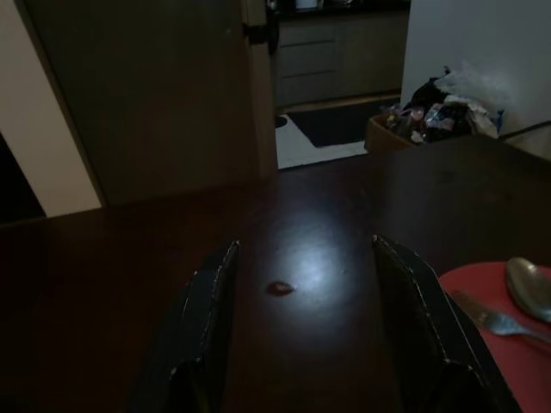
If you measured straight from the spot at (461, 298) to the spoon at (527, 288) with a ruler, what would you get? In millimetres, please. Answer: Roughly 58 millimetres
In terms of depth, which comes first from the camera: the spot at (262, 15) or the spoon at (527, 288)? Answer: The spoon at (527, 288)
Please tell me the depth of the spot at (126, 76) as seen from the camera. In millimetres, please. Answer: Roughly 871 millimetres
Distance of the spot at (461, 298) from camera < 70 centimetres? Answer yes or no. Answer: Yes
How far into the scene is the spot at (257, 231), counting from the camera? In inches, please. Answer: Roughly 17.6 inches
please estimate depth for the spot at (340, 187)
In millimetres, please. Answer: Roughly 531 millimetres
